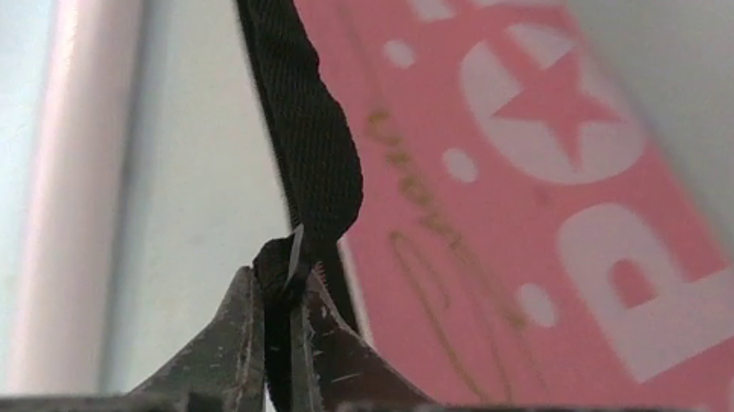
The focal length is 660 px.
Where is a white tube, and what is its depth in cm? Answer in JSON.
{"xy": [73, 215], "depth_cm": 45.3}
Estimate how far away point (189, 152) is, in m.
0.47
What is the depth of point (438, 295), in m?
0.38
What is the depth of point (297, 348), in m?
0.10
